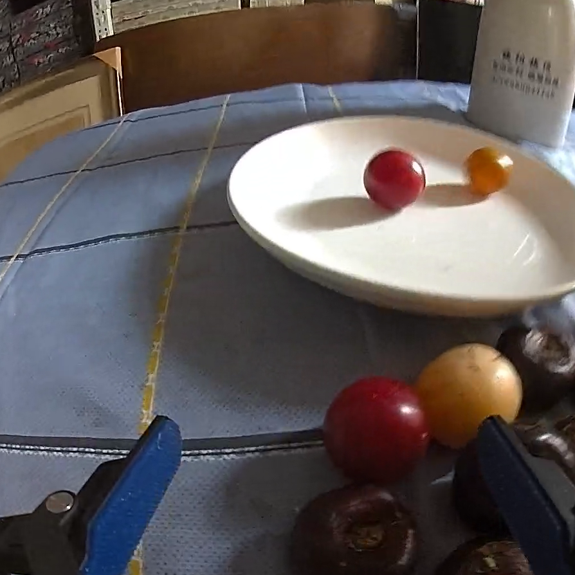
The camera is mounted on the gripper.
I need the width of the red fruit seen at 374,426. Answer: 3.5 centimetres.
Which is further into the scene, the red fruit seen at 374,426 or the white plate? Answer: The white plate.
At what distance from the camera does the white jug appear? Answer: 31.4 centimetres.
